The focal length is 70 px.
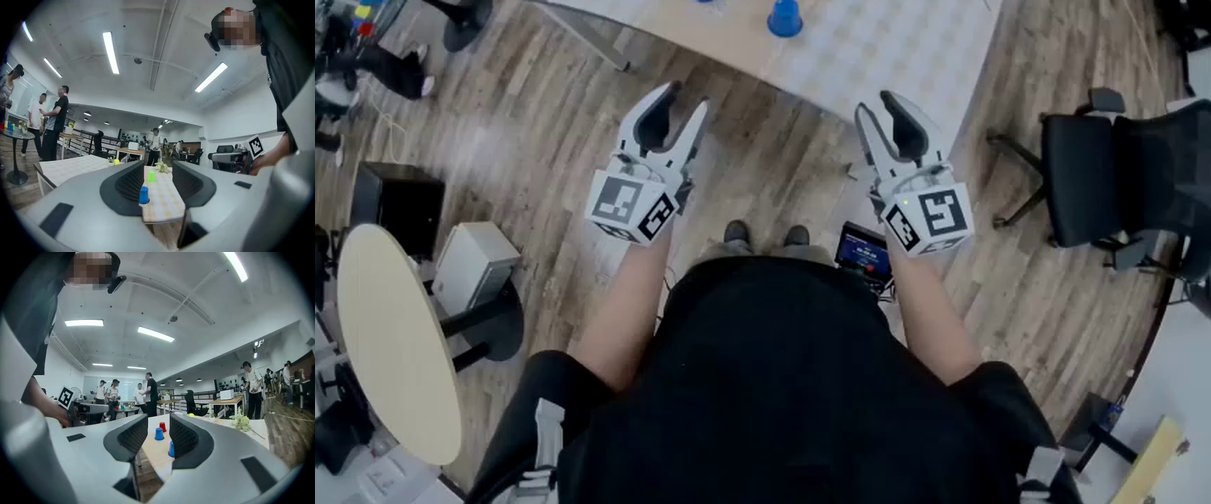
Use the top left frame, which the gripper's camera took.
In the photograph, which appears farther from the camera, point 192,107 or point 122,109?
point 192,107

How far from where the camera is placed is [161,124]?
545.8 centimetres

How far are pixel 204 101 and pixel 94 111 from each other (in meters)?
7.492

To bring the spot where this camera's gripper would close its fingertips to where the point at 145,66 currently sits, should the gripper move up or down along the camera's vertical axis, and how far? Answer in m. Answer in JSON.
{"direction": "up", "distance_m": 2.217}

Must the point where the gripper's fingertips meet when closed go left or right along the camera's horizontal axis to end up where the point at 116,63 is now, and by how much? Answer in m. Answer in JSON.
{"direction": "left", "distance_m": 1.118}

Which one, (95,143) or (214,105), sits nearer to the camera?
(95,143)

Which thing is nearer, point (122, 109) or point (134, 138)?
point (122, 109)

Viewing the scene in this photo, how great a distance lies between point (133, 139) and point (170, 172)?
4.897 m

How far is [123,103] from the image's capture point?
2.874 metres

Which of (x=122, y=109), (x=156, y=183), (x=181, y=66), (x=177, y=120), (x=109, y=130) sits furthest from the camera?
(x=109, y=130)

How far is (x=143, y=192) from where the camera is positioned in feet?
0.980

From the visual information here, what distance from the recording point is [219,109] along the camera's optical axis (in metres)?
2.662

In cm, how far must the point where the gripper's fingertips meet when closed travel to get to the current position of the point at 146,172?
77.8

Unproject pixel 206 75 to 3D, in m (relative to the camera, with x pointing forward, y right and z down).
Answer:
(1.983, 1.610, -1.707)

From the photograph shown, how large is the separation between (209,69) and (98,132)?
3.920 m

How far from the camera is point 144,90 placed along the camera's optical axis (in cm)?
320.9

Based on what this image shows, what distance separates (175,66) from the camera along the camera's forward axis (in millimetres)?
1732

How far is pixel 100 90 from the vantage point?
9.125ft

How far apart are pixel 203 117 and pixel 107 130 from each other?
6.366 meters

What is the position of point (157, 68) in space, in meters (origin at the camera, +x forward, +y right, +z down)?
(2.126, -0.054, -1.934)

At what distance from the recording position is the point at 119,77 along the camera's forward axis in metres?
2.796

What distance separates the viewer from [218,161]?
7.14 inches

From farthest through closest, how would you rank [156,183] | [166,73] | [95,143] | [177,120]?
1. [177,120]
2. [166,73]
3. [95,143]
4. [156,183]

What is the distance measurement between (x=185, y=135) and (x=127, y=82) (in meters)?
4.772

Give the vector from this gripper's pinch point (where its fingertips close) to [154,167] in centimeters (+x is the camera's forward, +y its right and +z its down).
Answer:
(82.1, -6.3, 51.3)

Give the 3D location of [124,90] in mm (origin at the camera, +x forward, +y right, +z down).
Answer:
(3017, -1569, -1617)

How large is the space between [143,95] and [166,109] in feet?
4.053
